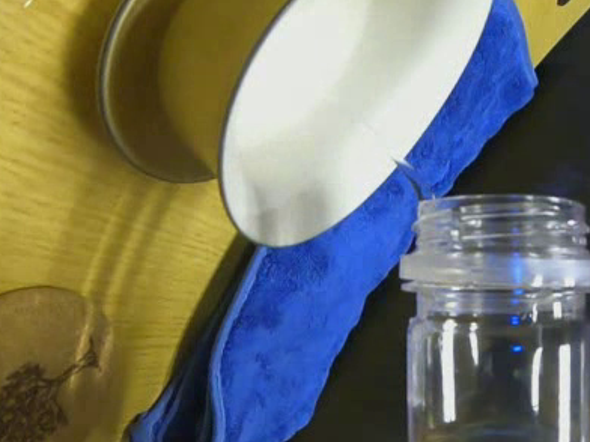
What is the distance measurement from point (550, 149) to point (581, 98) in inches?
3.56

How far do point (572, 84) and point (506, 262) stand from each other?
0.537 m

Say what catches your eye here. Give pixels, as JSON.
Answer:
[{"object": "teacup", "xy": [297, 74]}, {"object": "round coaster", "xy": [3, 394]}, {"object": "folded blue cloth", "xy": [327, 307]}]

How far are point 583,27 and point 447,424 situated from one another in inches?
24.20

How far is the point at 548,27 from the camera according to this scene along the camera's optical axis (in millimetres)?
372

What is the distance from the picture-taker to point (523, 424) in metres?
0.070

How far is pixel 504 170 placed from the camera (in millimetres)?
523

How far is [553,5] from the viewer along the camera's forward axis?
0.340 m

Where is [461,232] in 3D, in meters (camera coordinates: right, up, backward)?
(0.032, -0.002, -0.082)

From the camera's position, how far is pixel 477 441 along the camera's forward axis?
7.4 cm

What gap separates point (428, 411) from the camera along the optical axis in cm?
8.3

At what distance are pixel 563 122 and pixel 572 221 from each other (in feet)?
1.650

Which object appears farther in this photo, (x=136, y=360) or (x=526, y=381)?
(x=136, y=360)

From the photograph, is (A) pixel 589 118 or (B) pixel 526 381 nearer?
(B) pixel 526 381

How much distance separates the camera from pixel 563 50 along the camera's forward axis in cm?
48.4

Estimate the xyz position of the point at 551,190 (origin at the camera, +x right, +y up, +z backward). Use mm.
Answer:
(297, 51, -481)

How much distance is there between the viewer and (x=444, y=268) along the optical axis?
81 mm
